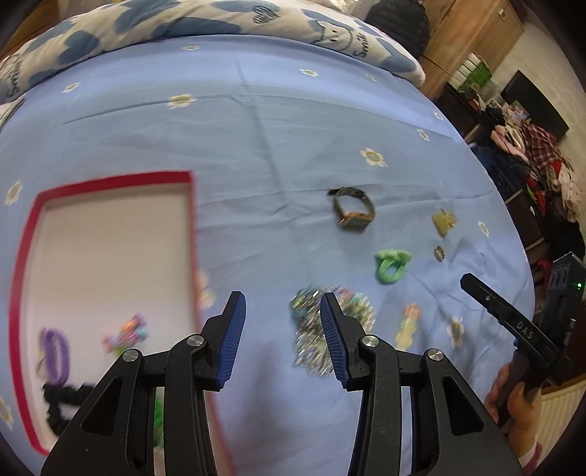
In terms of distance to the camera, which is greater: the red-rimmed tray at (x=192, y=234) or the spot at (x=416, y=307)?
The spot at (x=416, y=307)
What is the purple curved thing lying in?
The white tray with a red rim
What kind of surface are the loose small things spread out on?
They are on a blue sheet with a pattern of small flowers.
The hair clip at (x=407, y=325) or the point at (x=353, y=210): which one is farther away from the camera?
The point at (x=353, y=210)
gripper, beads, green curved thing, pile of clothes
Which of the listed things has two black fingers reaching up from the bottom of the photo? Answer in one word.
gripper
